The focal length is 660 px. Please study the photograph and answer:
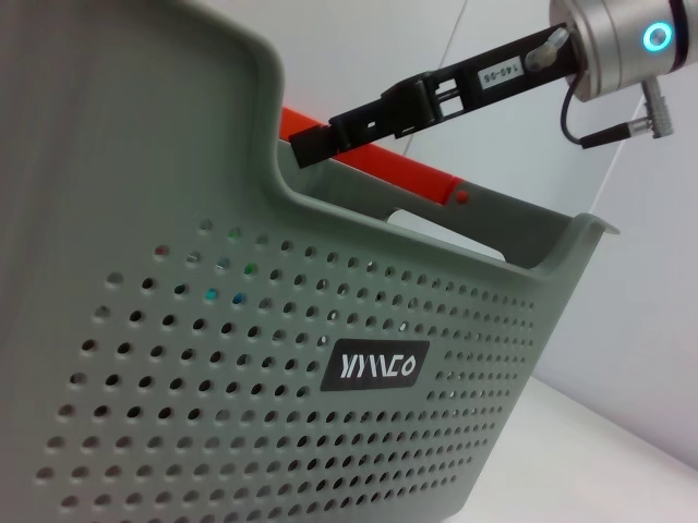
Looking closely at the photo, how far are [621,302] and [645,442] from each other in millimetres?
175

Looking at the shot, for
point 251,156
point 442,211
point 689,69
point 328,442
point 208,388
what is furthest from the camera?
point 689,69

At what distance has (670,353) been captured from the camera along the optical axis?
2.666 feet

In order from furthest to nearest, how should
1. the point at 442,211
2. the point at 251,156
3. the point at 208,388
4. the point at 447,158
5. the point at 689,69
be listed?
the point at 689,69 → the point at 447,158 → the point at 442,211 → the point at 208,388 → the point at 251,156

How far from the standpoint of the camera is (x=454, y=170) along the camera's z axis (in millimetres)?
661

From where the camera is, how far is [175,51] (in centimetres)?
16.5

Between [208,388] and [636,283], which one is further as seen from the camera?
[636,283]

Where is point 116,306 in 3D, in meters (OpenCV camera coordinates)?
(-0.062, 0.011, 0.184)

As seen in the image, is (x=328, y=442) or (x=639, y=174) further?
(x=639, y=174)

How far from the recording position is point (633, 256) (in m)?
0.851

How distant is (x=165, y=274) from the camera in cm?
18.9

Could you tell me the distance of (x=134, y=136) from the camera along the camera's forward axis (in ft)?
0.552

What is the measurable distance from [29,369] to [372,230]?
4.42 inches

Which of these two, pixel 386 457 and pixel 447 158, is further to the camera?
pixel 447 158

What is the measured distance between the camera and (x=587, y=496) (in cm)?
53.4

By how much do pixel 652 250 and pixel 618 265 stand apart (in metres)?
0.044

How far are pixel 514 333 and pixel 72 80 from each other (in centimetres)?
24.8

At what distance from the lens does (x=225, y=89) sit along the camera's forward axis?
0.176 metres

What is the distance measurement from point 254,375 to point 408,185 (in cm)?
30.3

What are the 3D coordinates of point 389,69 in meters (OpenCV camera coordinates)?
(0.040, -0.164, 0.553)

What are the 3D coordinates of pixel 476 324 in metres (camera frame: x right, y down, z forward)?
(0.061, 0.027, 0.304)

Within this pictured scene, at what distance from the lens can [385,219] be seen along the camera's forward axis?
19.90 inches

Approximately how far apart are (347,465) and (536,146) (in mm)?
558
